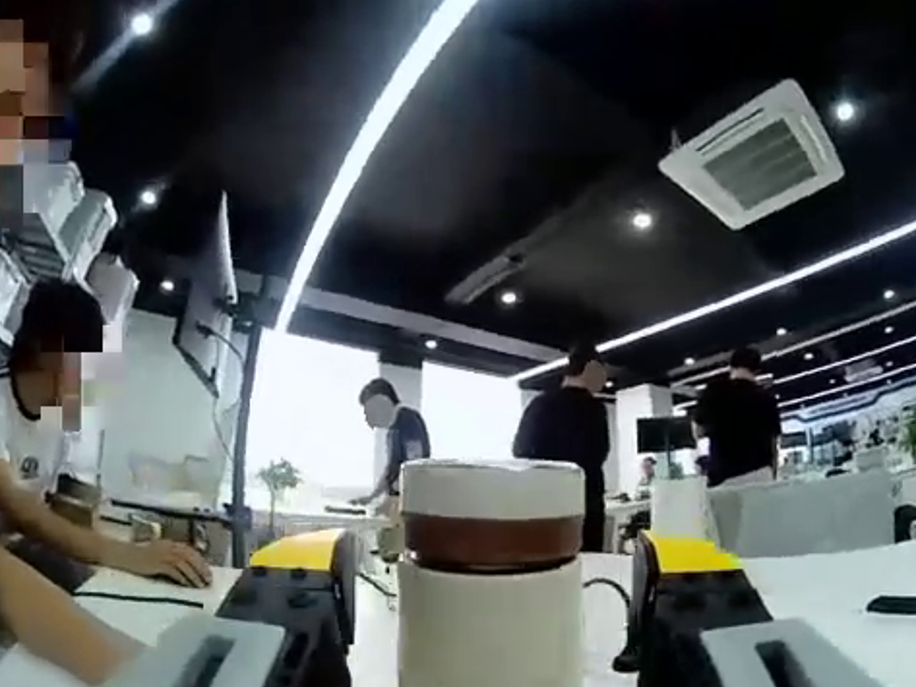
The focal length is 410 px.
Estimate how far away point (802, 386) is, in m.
5.071
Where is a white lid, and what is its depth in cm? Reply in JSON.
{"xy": [438, 488], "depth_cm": 11.2}
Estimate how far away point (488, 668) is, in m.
0.090
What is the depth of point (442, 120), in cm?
212.1
